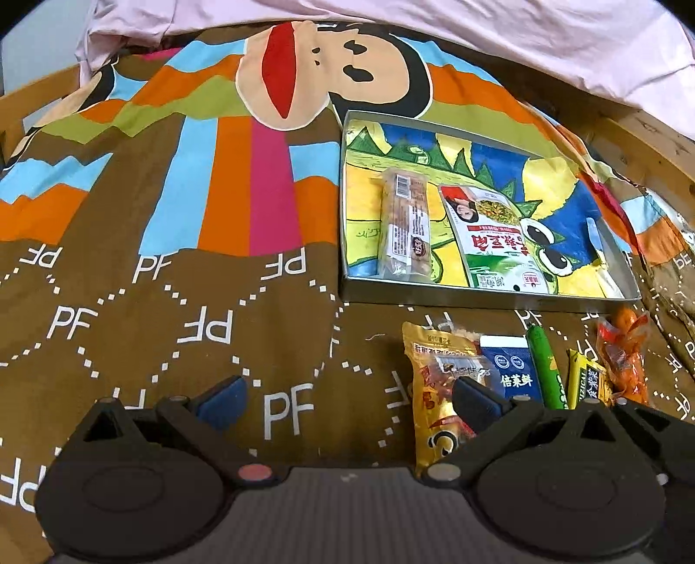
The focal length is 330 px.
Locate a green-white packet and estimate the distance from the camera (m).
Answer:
(495, 239), 0.300 m

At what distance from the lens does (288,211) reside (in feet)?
0.838

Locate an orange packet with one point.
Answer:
(626,364)

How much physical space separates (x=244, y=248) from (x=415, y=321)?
0.143 meters

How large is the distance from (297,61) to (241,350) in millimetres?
406

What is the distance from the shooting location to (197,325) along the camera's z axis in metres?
0.178

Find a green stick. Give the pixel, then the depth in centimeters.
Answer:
(544, 369), 20.0 centimeters

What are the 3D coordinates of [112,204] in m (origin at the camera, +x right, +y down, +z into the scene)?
(-0.201, -0.082, 0.209)

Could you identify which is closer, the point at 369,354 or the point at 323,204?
the point at 369,354

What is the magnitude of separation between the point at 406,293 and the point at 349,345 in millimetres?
62

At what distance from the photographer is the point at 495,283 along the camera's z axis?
0.277m

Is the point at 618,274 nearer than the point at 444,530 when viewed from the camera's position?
No

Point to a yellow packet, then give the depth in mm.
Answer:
(586,382), 210 mm

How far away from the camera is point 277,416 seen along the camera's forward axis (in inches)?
6.32

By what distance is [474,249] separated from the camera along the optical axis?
29.6cm

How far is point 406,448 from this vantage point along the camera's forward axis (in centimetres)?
16.4

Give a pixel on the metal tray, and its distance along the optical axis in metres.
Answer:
(478, 299), 0.251 metres

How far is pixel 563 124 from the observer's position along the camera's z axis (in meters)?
0.600

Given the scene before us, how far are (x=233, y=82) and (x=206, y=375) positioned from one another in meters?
0.365

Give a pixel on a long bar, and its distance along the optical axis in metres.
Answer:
(406,226), 0.263 metres

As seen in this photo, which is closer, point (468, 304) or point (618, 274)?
point (468, 304)

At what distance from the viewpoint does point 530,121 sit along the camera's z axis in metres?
0.435

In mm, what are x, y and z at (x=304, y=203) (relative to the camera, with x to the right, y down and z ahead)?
(-37, -81, 257)
